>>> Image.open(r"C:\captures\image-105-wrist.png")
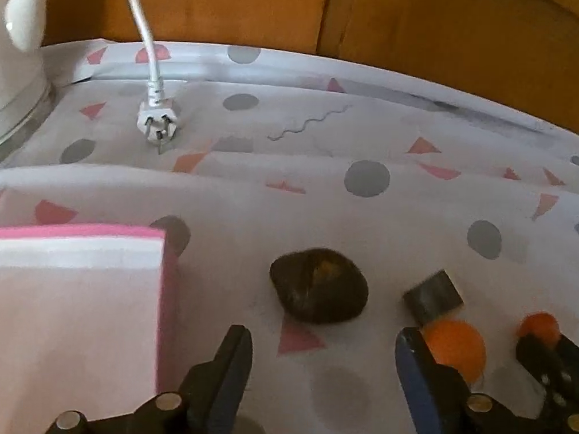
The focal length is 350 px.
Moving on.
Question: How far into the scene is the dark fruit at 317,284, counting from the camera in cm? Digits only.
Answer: 16.7

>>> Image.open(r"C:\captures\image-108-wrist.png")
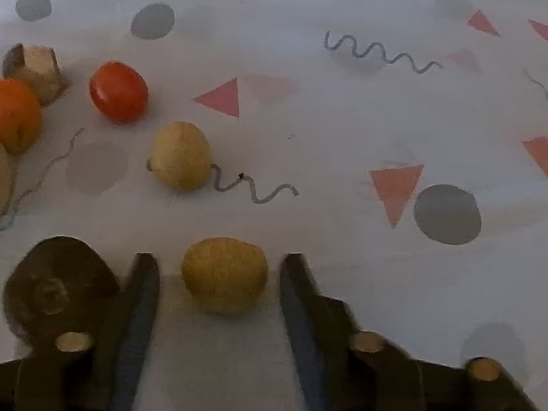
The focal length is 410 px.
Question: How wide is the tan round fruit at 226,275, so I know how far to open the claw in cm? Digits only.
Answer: 2.7

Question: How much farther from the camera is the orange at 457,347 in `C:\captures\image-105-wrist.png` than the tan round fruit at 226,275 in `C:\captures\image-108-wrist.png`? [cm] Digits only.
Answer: 3.2

